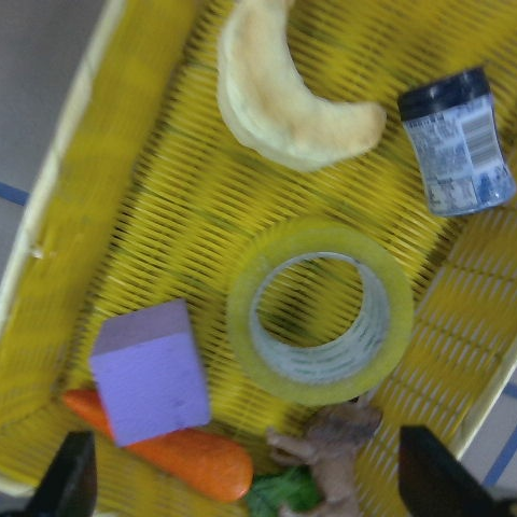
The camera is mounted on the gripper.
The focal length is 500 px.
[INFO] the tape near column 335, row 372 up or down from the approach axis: Down.
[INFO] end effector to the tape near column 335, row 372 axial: 15.0 centimetres.
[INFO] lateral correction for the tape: Right 6.8 centimetres.
